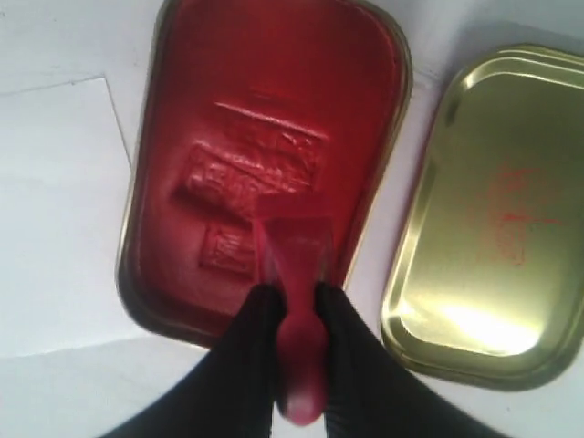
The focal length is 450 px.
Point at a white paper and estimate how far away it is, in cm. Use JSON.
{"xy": [64, 160], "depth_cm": 17.6}
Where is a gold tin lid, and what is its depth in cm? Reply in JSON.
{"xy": [484, 301], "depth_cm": 19.2}
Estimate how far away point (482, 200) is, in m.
0.180
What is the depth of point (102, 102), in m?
0.170
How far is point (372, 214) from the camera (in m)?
0.182
